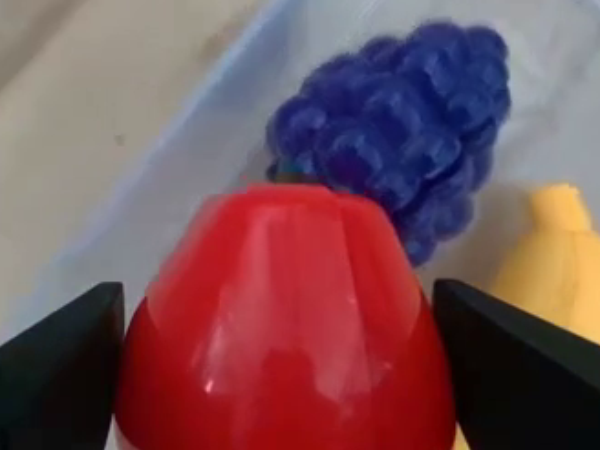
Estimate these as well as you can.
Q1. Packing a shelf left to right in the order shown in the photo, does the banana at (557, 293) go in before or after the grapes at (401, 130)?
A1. after

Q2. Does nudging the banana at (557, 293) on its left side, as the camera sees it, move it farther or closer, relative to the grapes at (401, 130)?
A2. farther

